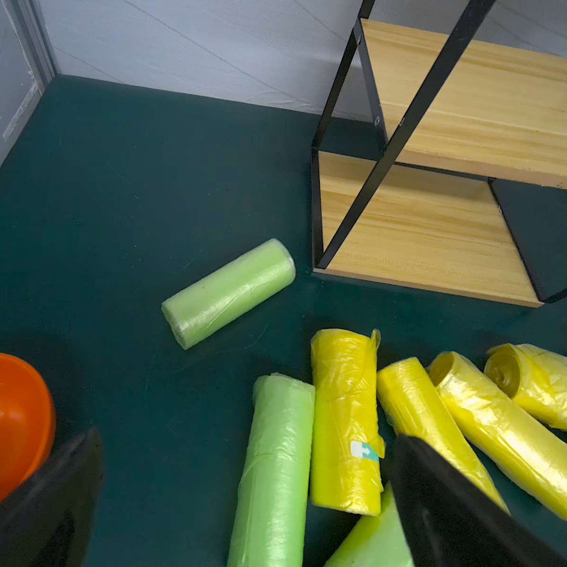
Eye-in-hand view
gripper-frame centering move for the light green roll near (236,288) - 1.3 centimetres left, 6.3 centimetres down
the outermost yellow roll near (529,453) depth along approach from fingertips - 11.0 centimetres
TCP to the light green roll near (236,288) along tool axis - 20.9 centimetres
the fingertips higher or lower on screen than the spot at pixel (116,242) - lower
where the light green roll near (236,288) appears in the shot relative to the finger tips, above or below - above
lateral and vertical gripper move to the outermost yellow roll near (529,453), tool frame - 23.3 centimetres right, 15.6 centimetres down
